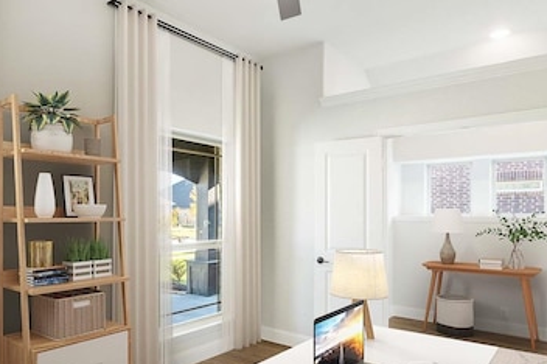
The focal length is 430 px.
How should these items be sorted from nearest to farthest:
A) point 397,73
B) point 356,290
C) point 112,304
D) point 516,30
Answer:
point 356,290, point 112,304, point 516,30, point 397,73

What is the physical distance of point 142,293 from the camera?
3.02 m

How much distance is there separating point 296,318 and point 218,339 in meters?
0.83

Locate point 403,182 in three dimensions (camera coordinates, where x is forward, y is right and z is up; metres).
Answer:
(5.79, 1.66, -0.03)

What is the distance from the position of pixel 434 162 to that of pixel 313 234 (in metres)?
2.21

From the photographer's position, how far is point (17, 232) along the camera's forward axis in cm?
226

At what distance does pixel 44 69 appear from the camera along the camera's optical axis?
2.64 m

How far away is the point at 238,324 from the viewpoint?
13.0ft

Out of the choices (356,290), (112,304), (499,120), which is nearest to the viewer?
(356,290)

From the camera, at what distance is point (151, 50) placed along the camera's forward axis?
3231mm

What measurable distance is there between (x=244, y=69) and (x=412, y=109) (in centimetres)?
160

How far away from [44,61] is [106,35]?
52 cm

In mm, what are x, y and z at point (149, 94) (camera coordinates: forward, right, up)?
(3201, -932, 647)

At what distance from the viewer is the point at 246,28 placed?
3837mm

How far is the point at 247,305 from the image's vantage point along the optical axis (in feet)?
13.4

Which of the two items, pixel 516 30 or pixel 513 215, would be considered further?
pixel 513 215

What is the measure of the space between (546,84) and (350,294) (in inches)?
94.1

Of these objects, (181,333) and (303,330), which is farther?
(303,330)

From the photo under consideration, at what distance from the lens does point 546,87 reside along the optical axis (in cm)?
325

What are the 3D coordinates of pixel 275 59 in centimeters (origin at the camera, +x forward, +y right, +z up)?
(450, 0, 123)

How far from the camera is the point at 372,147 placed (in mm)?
3937

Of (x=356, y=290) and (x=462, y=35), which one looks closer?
(x=356, y=290)

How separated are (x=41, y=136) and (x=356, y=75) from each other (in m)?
3.43
